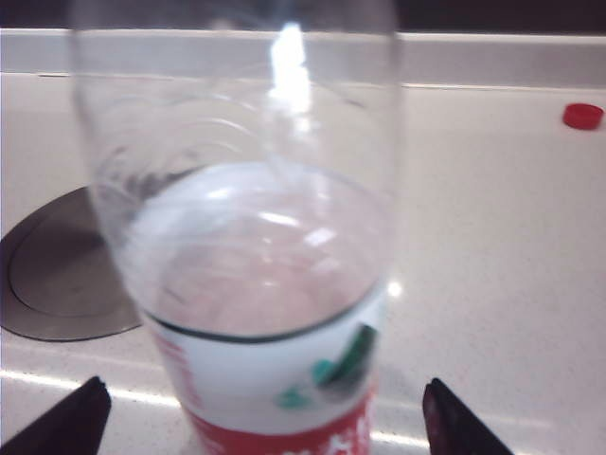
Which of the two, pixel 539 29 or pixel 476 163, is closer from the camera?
pixel 476 163

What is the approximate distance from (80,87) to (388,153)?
369mm

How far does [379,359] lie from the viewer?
226mm

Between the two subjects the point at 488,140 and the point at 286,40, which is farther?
the point at 286,40

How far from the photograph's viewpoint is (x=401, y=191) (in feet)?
1.14

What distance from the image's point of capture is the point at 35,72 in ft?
1.80

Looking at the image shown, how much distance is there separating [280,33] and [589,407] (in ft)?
1.48

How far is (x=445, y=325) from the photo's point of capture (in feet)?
0.80

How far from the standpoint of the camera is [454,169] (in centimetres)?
37.1

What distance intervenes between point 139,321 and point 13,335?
0.07 meters

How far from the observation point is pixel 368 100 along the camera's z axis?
488mm

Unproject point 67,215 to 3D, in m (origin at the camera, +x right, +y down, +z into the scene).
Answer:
(-0.185, -0.008, 0.332)

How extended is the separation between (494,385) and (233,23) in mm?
457

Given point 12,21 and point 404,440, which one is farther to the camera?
point 12,21

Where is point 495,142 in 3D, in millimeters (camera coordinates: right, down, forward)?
(175, -78, 405)

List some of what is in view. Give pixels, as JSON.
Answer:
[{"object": "bottle", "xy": [255, 284]}]

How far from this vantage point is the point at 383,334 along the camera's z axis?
0.24 m

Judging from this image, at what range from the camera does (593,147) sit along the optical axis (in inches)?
15.46
